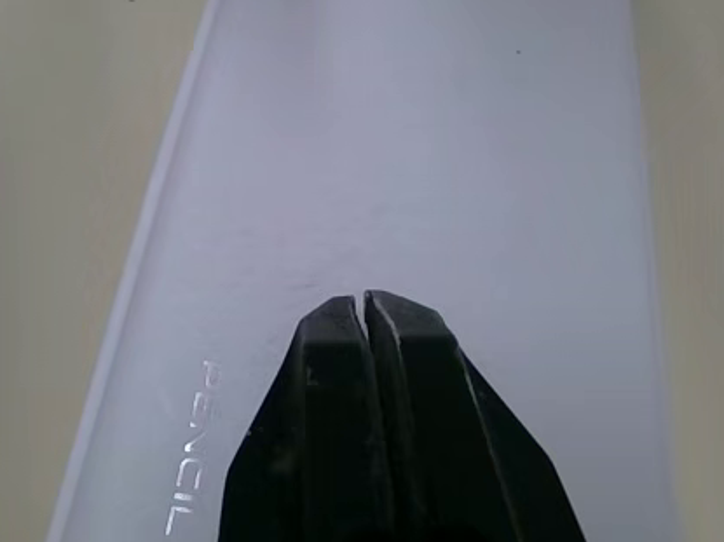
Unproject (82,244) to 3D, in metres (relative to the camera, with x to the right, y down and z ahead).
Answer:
(-0.054, -0.005, 0.127)

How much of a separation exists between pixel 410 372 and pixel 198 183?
0.075m

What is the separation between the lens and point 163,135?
138 millimetres

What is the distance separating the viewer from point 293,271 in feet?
0.369

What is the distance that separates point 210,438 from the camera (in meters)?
0.106

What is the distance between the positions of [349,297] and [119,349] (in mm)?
49

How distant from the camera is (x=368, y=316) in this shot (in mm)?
87

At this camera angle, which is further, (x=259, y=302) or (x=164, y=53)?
(x=164, y=53)

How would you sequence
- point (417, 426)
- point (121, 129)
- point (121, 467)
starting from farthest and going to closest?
point (121, 129) > point (121, 467) > point (417, 426)

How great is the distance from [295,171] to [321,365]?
0.065 metres

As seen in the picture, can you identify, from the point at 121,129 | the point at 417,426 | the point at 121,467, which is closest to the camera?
the point at 417,426

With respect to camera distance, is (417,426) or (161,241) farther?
(161,241)

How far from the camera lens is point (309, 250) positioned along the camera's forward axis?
0.114 meters

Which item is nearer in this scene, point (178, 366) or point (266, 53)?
point (178, 366)

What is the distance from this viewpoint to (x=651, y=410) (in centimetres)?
11.8

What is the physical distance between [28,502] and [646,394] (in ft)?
0.339

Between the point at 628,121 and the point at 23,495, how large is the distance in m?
0.134

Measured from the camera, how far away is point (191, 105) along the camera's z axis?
0.465 ft

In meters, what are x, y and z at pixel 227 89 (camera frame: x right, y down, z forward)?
(-0.029, -0.039, 0.143)

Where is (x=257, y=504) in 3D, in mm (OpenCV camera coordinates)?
(-10, 21, 62)

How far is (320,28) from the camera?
0.150m

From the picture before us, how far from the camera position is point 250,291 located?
0.378 ft
